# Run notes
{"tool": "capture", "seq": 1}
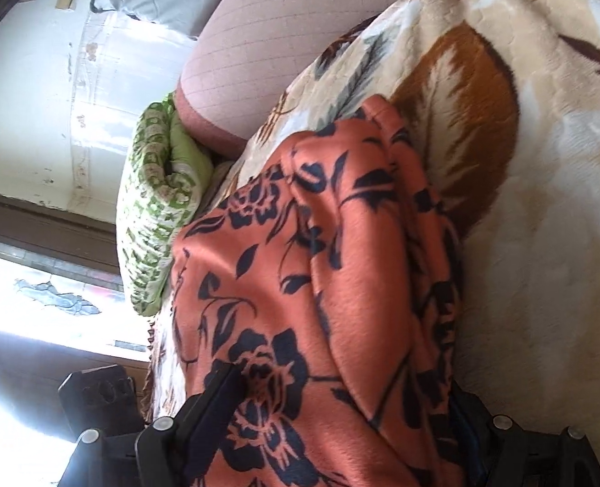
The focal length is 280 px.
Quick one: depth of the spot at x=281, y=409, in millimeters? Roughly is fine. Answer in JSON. {"result_mm": 85}
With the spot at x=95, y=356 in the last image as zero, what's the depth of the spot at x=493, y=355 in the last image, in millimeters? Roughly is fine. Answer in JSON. {"result_mm": -803}
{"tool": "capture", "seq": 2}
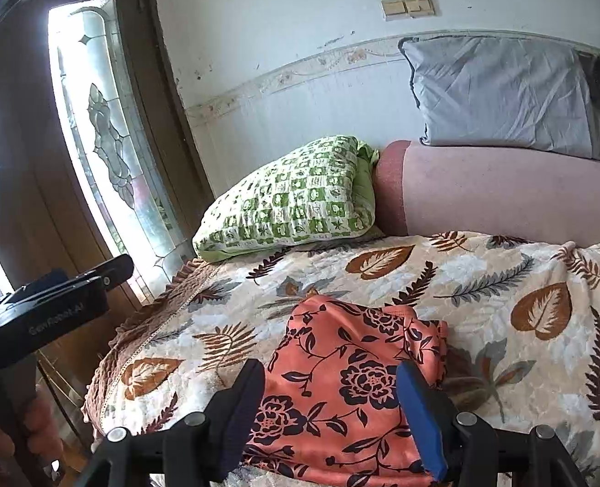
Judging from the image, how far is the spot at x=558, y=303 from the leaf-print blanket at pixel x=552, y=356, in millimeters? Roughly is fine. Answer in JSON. {"result_mm": 127}
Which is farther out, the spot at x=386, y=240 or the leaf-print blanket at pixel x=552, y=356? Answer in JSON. {"result": "spot at x=386, y=240"}
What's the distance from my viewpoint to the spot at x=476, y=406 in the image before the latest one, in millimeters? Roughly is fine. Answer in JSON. {"result_mm": 67}
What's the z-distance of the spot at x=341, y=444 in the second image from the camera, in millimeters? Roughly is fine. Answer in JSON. {"result_mm": 216}
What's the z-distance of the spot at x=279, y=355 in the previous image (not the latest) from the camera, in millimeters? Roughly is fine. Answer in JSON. {"result_mm": 94}
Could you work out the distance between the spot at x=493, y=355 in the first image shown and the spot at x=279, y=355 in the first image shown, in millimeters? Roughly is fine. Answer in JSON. {"result_mm": 80}
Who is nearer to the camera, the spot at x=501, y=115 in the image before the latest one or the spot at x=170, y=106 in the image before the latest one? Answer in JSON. {"result": "spot at x=501, y=115 in the image before the latest one"}
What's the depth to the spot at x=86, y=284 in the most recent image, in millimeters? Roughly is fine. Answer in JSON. {"result_mm": 114}
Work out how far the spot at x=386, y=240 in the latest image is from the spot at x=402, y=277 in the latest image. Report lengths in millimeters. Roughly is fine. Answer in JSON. {"result_mm": 170}
